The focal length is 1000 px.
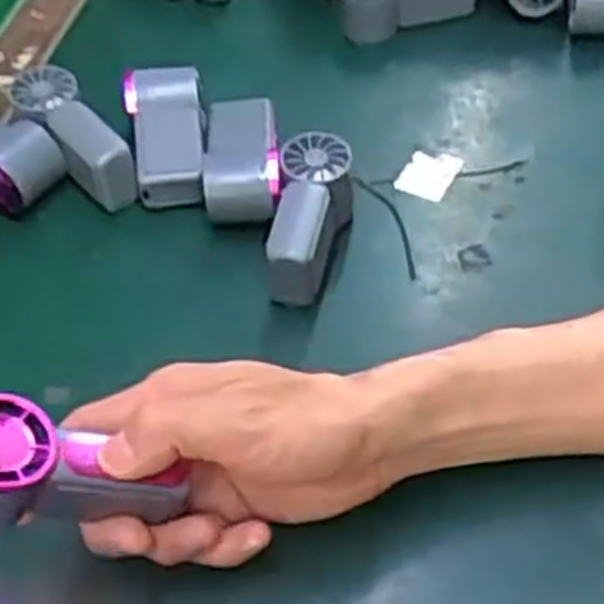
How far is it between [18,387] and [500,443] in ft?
0.81

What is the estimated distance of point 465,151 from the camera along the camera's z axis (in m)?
0.62

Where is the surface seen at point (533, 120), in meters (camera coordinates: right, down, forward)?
(0.144, -0.110, 0.631)

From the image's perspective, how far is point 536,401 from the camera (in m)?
0.43

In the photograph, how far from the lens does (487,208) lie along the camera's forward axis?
1.927 ft

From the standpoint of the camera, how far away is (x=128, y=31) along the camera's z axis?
2.419ft

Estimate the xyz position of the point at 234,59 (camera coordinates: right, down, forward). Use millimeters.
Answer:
(-44, -160, 715)

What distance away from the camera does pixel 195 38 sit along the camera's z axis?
73.5cm

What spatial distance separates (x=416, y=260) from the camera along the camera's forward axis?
0.56 metres

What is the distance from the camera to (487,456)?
44.5cm

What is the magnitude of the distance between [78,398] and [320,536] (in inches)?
6.15

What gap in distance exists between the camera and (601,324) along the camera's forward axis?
44.1 centimetres

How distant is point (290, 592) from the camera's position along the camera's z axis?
1.394 feet

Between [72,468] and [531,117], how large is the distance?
1.237 ft

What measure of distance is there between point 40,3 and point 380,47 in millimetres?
241

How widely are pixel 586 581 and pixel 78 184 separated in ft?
1.23

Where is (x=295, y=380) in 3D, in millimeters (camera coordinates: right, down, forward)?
(-3, 32, 407)

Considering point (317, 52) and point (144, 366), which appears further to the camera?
point (317, 52)

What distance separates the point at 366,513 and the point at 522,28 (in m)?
0.41
